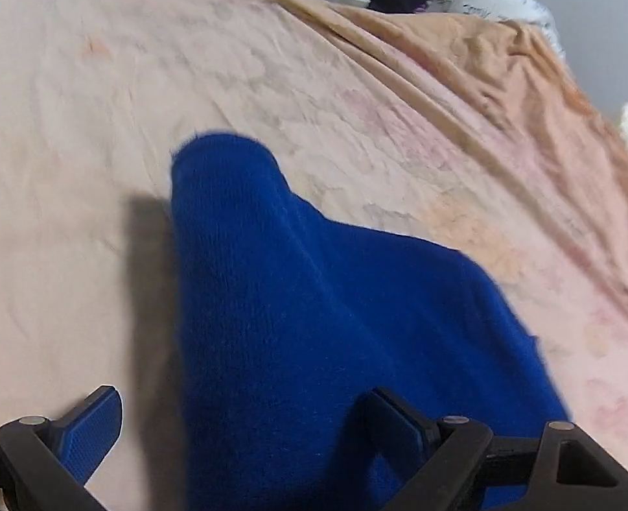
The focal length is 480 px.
Locate the small blue knitted garment and estimate the distance from the camera (m).
(315, 326), 0.147 m
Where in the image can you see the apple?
I can't tell, because I don't see any apple.
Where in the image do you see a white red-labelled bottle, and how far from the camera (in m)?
There isn't a white red-labelled bottle in this view.
the surface at (533, 494) further than 0.041 m from cam
Reply YES or NO.
YES.
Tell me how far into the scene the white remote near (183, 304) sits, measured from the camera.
This image doesn't seem to have a white remote in it.
How long would a straight line from the orange blanket near (541, 93) to the surface at (61, 308) be?
Roughly 0.677 m.
